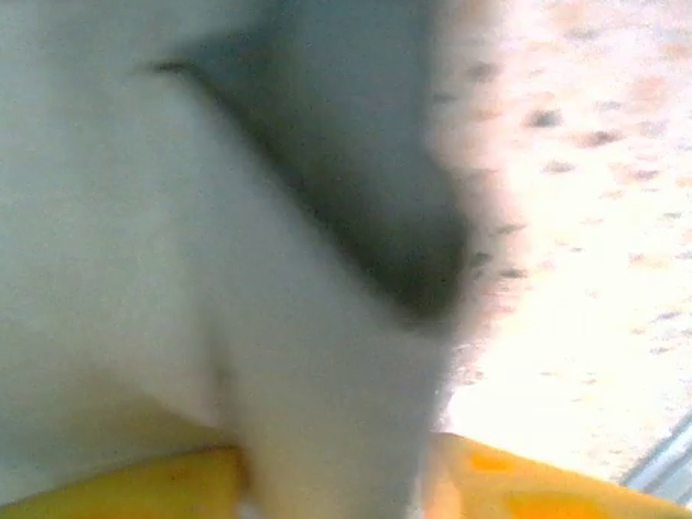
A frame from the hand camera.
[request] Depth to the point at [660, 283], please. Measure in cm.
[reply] 10.0 centimetres
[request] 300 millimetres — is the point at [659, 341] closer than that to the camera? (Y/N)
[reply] Y
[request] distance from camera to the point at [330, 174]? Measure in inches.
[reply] 2.4 inches
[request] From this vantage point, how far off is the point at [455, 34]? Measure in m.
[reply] 0.055 metres
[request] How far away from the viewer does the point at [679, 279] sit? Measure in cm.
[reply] 10.2 centimetres
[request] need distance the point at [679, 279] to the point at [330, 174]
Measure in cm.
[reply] 7.1 centimetres
